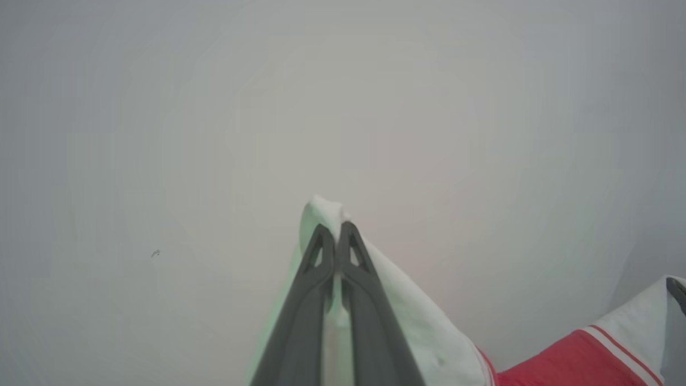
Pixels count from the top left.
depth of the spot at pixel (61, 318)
256 mm

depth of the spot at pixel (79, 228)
260 mm

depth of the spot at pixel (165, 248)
269 mm

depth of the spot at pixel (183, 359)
286 mm

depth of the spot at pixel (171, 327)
274 mm

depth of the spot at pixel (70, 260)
256 mm

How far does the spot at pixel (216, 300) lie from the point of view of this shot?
291 mm

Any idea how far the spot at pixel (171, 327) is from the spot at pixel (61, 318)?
105 mm

